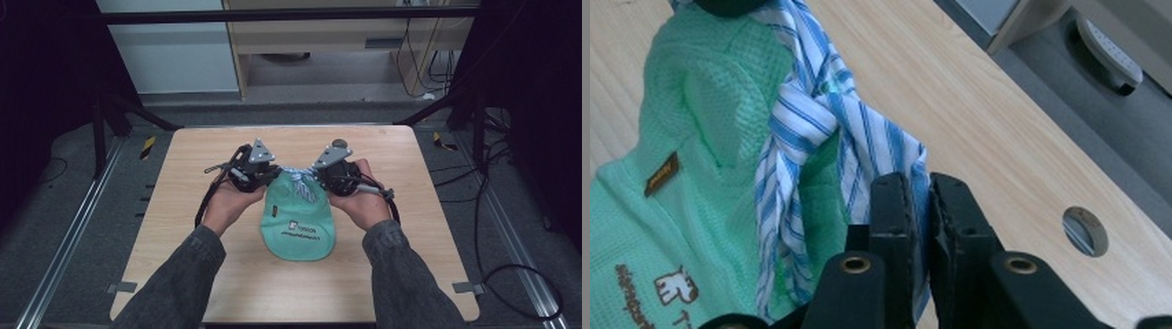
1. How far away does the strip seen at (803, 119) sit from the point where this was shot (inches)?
3.9 inches
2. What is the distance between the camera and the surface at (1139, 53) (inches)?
42.7 inches
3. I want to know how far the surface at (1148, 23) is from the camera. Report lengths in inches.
41.0 inches
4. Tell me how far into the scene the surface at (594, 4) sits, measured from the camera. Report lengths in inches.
11.9 inches
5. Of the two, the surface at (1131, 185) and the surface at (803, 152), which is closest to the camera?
the surface at (803, 152)
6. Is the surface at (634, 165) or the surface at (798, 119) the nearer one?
the surface at (798, 119)
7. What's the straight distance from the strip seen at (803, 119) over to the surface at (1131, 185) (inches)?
55.0 inches
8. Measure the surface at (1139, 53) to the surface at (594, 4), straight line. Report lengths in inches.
49.5 inches
